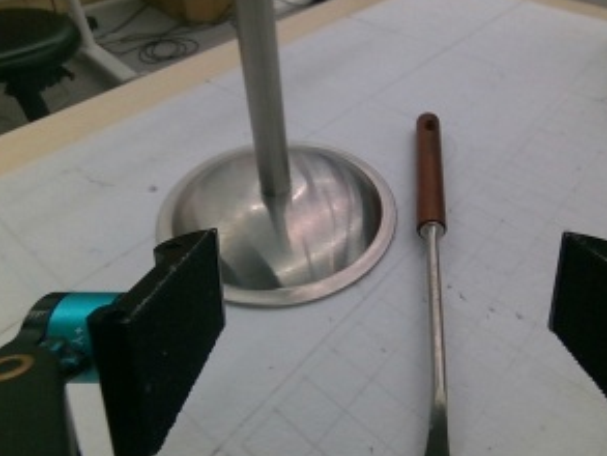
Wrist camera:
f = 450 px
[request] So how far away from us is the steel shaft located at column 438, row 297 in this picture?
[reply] I'd say 22 centimeters.
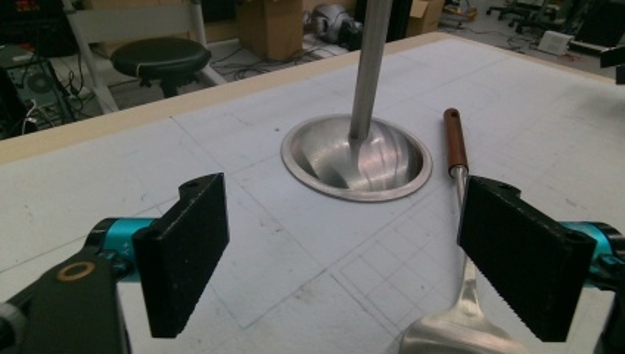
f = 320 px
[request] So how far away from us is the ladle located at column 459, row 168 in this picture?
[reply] I'd say 28 centimeters.
